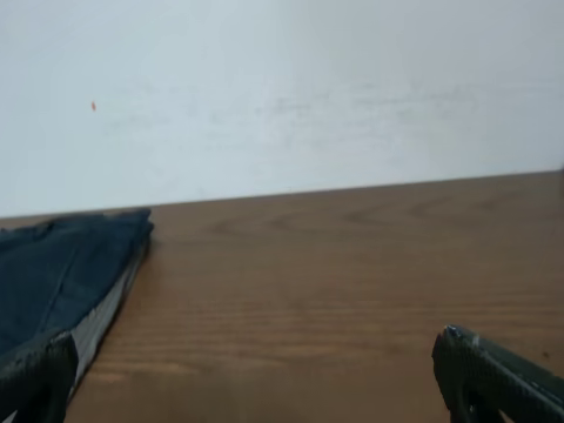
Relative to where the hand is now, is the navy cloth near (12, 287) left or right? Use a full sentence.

Relative to the end effector, the navy cloth near (12, 287) falls on the left.

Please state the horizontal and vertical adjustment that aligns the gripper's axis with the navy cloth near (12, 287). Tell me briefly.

Shift 9.1 inches to the left and 5.9 inches down.

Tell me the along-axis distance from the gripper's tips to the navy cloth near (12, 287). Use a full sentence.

In the pointing direction, the distance still to close between the jaws and the navy cloth near (12, 287) is 8.6 inches.

